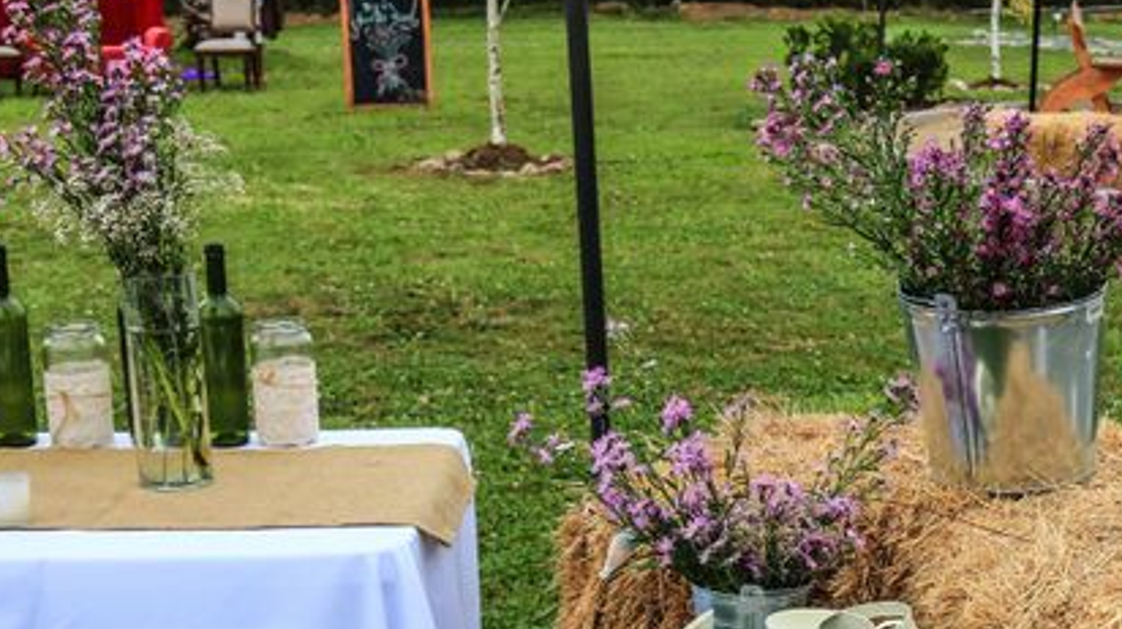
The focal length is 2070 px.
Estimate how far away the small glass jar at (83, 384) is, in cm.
374.8
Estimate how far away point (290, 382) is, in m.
3.746
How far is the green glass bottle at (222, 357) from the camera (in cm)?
370.1
